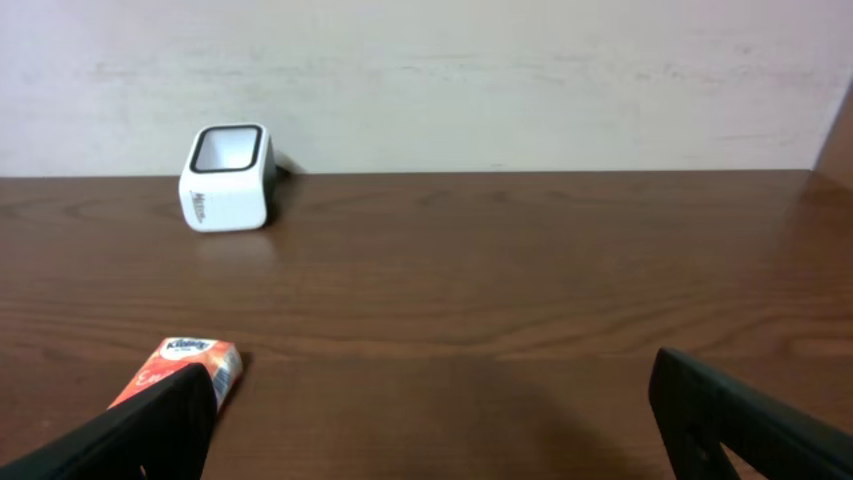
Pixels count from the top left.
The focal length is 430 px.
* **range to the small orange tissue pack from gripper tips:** 25.9 cm
